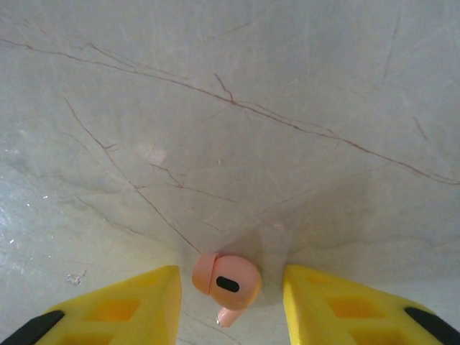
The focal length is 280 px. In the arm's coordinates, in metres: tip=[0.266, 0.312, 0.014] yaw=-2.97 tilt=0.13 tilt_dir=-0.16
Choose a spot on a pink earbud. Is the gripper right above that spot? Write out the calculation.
Pink earbud: pixel (228, 278)
Spot straight below the gripper: (231, 279)
Gap right in the picture: about 0.000 m
Gap up in the picture: about 0.005 m
Picture right, in the arm's axes = (cos(yaw), sin(yaw)) = (cos(-2.97), sin(-2.97)) = (-0.985, -0.171)
Picture up, in the arm's axes = (-sin(yaw), cos(yaw)) = (0.171, -0.985)
Move = gap right * picture right + gap up * picture up = 0.000 * (-0.985, -0.171) + 0.005 * (0.171, -0.985) = (0.001, -0.005) m
Goal = tip + move = (0.266, 0.312) + (0.001, -0.005) = (0.267, 0.307) m
Length of the move = sqrt(0.001^2 + (-0.005)^2) = 0.005 m
Lined up (within 0.02 m)? 0.005 < 0.02, so yes
